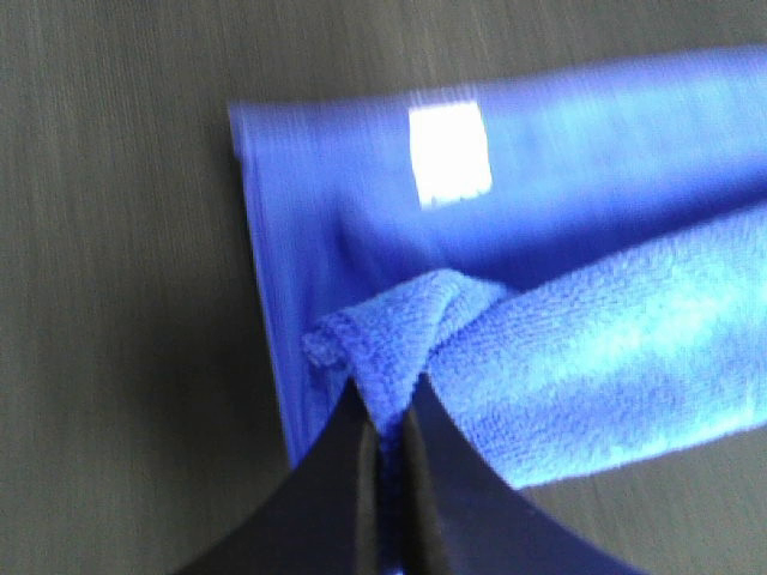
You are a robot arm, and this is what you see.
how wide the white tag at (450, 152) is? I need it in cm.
2.6 cm

